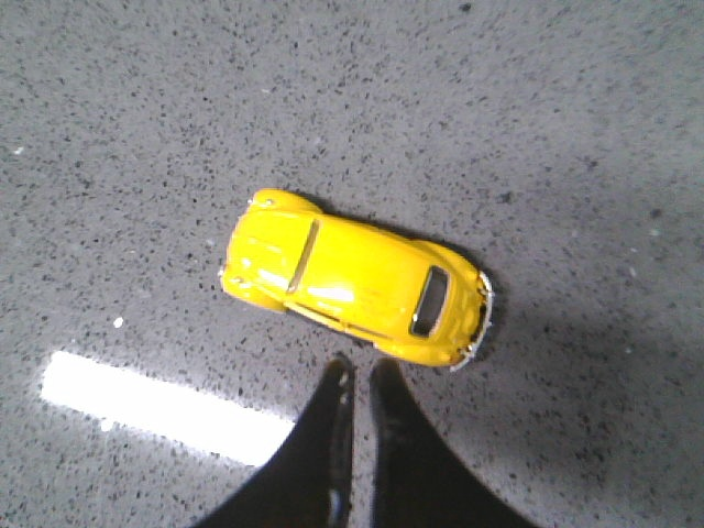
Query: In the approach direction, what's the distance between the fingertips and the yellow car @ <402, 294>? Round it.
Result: 8 cm
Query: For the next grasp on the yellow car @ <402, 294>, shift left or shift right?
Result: right
